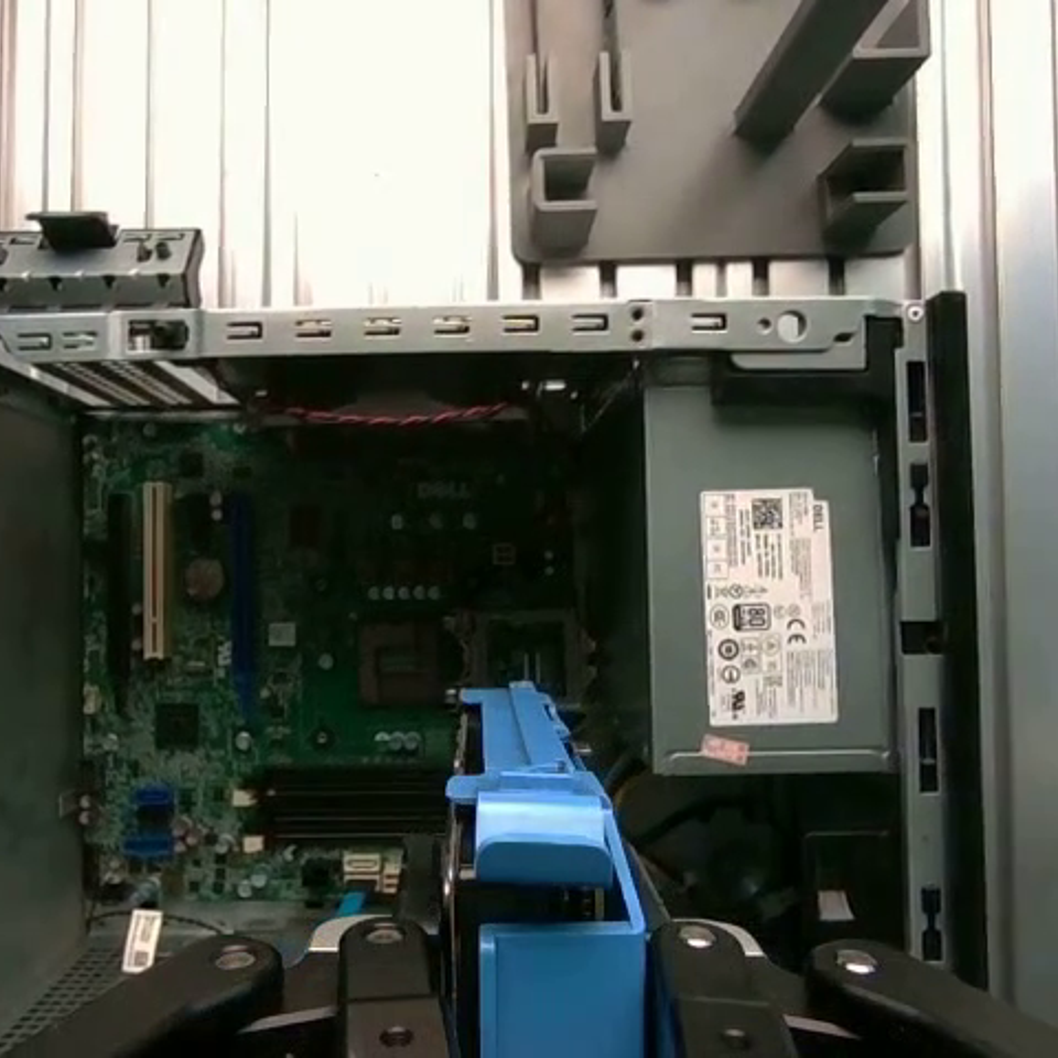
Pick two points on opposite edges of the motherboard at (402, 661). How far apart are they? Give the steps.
Actual span ~ 24.5 cm
Edge pixels: (85, 660), (586, 663)
Span in pixels = sqrt((586 - 85)**2 + (663 - 660)**2) = 501 px
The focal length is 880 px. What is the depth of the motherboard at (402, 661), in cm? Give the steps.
Depth = focal length * actual span / span in pixels = 880 * 24.5 / 501 = 43.0 cm
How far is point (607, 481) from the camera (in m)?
0.37
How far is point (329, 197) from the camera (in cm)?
45.4
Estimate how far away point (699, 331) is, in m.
0.28
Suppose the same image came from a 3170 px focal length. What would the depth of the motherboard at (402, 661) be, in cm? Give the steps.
Depth = focal length * actual span / span in pixels = 3170 * 24.5 / 501 = 155.0 cm
